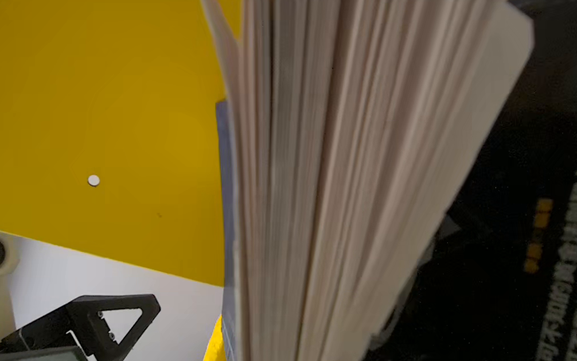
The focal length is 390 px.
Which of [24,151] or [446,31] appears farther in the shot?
[24,151]

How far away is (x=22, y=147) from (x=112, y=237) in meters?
0.06

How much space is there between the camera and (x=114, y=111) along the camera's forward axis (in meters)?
0.21

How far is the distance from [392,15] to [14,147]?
0.20 meters

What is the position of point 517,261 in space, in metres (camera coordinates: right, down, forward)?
(0.056, 0.019, 0.095)

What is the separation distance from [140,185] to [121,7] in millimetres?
88

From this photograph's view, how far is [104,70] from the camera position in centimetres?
20.7

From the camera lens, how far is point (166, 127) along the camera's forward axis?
0.731 ft

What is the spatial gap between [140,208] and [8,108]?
0.255 ft

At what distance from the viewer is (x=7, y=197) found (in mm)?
192

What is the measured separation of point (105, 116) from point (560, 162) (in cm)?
20.1

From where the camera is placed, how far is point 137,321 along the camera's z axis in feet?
1.00

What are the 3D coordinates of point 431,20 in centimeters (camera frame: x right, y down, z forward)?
(2.1, -2.2, 6.1)

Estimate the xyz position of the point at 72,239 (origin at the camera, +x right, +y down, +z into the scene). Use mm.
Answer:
(-119, 31, 206)

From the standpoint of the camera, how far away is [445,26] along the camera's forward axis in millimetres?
61

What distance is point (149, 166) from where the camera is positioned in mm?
220

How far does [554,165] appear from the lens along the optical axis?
0.09m

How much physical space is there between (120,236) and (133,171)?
0.04m

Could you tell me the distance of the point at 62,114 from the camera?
0.658 ft
